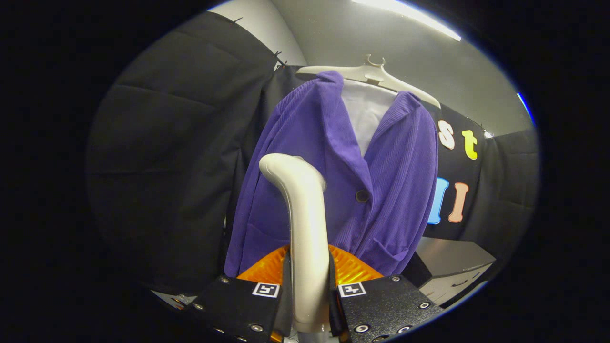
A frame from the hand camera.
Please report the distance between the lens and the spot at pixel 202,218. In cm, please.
63.0 cm

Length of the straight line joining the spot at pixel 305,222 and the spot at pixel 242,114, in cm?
86.0 cm

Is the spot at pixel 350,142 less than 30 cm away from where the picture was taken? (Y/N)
Y

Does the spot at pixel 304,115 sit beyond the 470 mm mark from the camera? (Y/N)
N

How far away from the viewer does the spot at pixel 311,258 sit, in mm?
98 mm

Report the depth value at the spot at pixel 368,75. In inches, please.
10.6 in

